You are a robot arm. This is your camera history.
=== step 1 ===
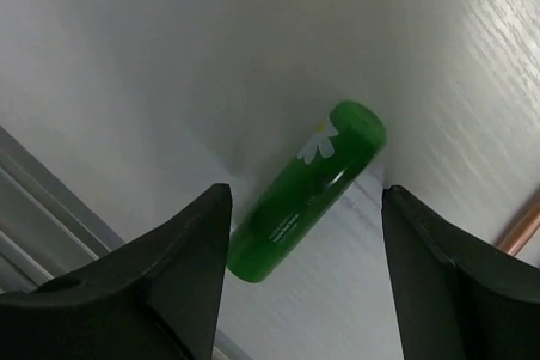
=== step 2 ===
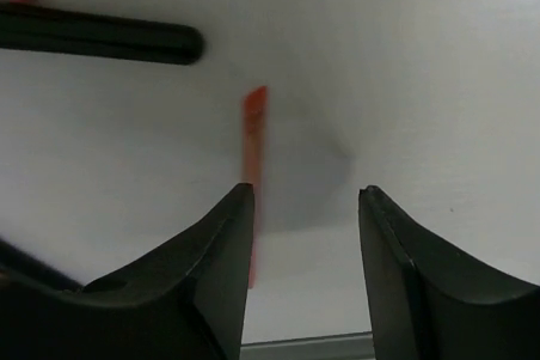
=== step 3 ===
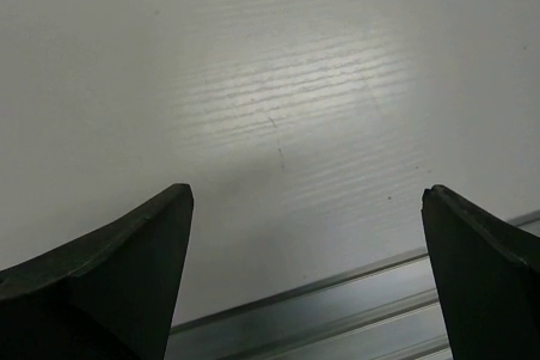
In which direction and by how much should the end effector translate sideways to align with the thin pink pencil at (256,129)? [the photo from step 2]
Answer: 16 millimeters left
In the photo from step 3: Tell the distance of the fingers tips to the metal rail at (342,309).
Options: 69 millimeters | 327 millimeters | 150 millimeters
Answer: 150 millimeters
